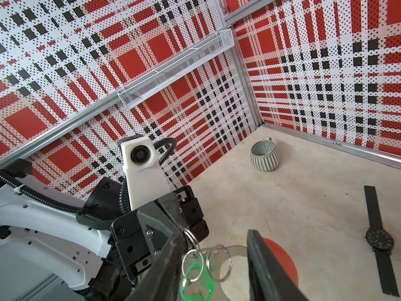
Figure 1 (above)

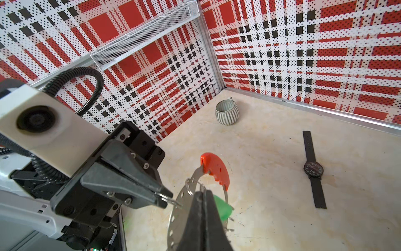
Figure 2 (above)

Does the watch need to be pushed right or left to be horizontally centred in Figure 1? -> left
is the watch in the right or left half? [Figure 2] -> right
